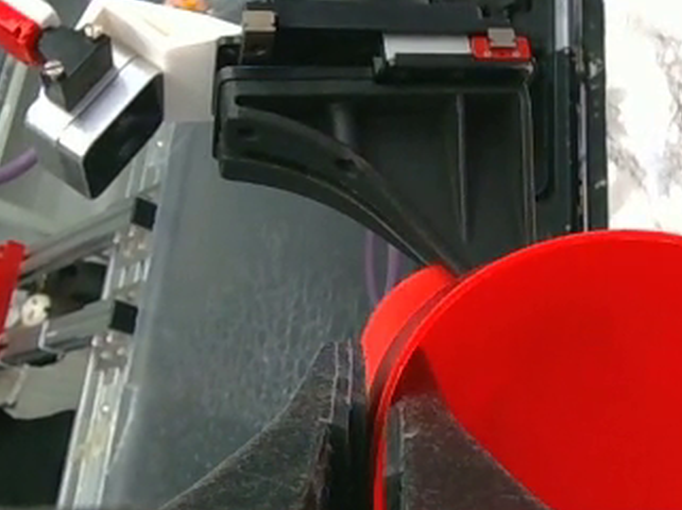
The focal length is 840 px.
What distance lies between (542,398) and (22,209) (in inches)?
84.49

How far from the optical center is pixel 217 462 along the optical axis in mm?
687

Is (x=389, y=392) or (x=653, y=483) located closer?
(x=389, y=392)

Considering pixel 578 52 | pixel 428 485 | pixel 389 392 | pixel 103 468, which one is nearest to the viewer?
pixel 428 485

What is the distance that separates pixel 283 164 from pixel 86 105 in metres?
0.064

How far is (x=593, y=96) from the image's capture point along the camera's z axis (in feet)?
1.725

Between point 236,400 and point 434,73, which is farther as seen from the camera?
point 236,400

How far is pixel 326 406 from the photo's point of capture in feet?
0.352

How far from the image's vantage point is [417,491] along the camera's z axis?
0.261 ft

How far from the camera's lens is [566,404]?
0.143 metres

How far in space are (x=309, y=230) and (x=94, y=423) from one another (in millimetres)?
332

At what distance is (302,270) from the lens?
68.7 centimetres

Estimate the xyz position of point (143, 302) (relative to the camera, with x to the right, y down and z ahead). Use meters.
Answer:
(-0.198, 0.049, 0.865)

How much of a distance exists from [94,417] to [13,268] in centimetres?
30.3

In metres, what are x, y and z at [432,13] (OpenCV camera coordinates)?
(0.030, -0.078, 0.268)

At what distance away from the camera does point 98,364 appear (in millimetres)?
884

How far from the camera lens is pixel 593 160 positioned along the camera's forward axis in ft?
1.672

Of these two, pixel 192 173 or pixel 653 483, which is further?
pixel 192 173

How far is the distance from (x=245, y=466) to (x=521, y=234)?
8.00 inches

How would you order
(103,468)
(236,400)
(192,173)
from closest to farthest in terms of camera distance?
(236,400)
(103,468)
(192,173)

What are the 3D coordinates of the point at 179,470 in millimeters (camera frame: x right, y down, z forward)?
(-136, 183, 721)

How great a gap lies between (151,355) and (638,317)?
72.6cm

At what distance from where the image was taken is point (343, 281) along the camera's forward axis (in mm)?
645
